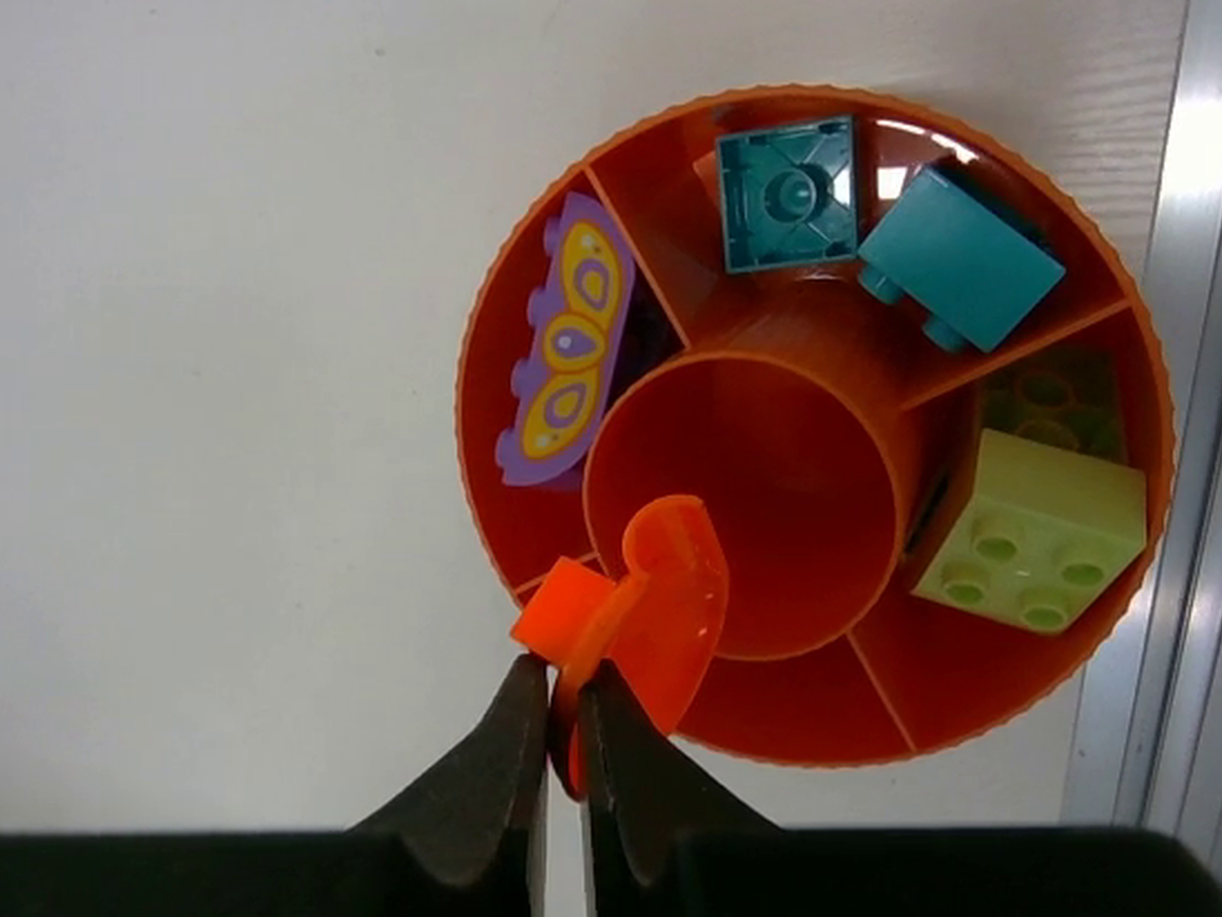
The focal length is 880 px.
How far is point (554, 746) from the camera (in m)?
0.10
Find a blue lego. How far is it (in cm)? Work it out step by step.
Location: (944, 251)
Endpoints: (886, 216), (1020, 320)
Span in pixels = √((1020 − 886)² + (320 − 216)²) = 170 px
Real span ≈ 3.1 cm
Distance from the camera = focal length × real span / span in pixels = 880 × 3.1 / 170 = 16.0 cm
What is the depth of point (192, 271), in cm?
34.5
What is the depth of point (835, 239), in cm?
21.3
